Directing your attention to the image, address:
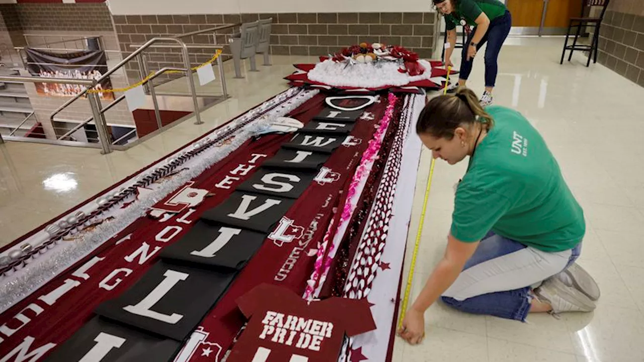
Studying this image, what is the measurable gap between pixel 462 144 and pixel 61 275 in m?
1.99

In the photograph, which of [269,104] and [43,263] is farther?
[269,104]

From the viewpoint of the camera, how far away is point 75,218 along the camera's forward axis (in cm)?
231

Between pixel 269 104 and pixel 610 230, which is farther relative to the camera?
pixel 269 104

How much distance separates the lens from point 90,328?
1605mm

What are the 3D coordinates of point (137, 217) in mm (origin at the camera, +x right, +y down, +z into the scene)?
(-1145, 230, 2396)

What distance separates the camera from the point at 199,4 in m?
7.92

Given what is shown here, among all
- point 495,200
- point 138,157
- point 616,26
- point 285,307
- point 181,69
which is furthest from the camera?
point 616,26

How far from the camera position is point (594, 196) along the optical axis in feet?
8.26

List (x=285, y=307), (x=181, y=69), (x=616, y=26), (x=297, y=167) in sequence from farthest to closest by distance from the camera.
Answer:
(x=616, y=26)
(x=181, y=69)
(x=297, y=167)
(x=285, y=307)

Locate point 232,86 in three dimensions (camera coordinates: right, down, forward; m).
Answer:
(-1.31, -1.38, 5.65)

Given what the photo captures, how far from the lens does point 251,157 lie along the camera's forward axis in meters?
3.13

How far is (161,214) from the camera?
2400 mm

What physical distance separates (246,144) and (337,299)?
2095 mm

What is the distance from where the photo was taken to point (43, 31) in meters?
12.9

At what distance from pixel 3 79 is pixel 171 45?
194cm

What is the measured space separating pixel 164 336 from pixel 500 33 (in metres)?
4.07

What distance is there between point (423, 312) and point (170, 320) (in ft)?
3.40

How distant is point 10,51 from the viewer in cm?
1257

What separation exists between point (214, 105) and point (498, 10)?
3.32 meters

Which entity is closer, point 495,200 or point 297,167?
point 495,200

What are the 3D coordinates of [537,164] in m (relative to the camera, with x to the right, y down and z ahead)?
(0.71, -0.06, 1.28)

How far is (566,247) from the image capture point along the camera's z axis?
150 cm
